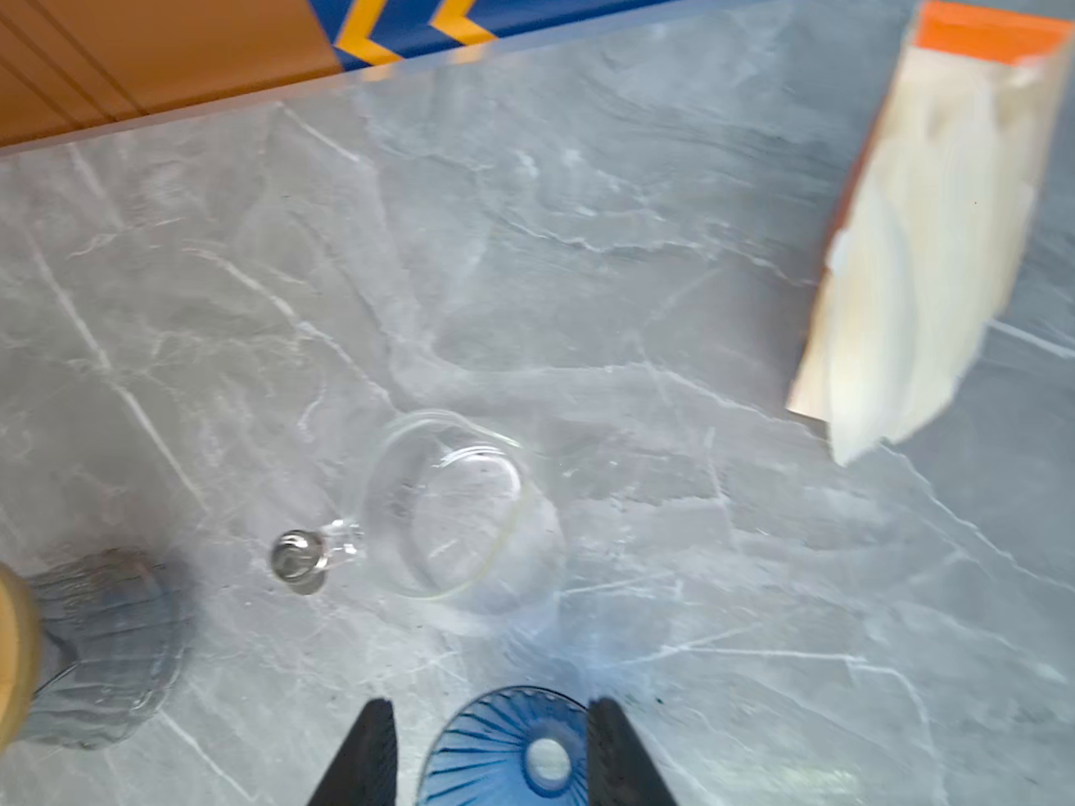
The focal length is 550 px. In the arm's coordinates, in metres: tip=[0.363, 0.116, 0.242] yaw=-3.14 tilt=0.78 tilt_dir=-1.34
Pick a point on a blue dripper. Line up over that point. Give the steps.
Blue dripper: pixel (501, 794)
Where the gripper would land: (585, 631)
Offset right in the picture ≈ -0.042 m
Offset up in the picture ≈ -0.070 m
Picture right, in the arm's axes = (cos(yaw), sin(yaw)) = (cos(-3.14), sin(-3.14)) = (-1.000, -0.002)
Picture up, in the arm's axes = (-sin(yaw), cos(yaw)) = (0.002, -1.000)
Move = offset right × picture right + offset up × picture up = -0.042 × (-1.000, -0.002) + (-0.070) × (0.002, -1.000) = (0.042, 0.070) m
New position = tip + move = (0.363, 0.116) + (0.042, 0.070) = (0.405, 0.186) m
Length of the move = √(0.042² + 0.070²) = 0.082 m
Lined up to begin with (within 0.02 m)? 0.082 ≥ 0.02, so no
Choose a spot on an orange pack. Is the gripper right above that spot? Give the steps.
Orange pack: pixel (927, 234)
Where the gripper would land: (585, 631)
Offset right in the picture ≈ 0.153 m
Offset up in the picture ≈ 0.151 m
Picture right, in the arm's axes = (cos(yaw), sin(yaw)) = (cos(-3.14), sin(-3.14)) = (-1.000, -0.002)
Picture up, in the arm's axes = (-sin(yaw), cos(yaw)) = (0.002, -1.000)
Move = offset right × picture right + offset up × picture up = 0.153 × (-1.000, -0.002) + 0.151 × (0.002, -1.000) = (-0.153, -0.151) m
New position = tip + move = (0.363, 0.116) + (-0.153, -0.151) = (0.210, -0.035) m
Length of the move = √((-0.153)² + (-0.151)²) = 0.215 m
Lined up (within 0.02 m)? 0.215 ≥ 0.02, so no
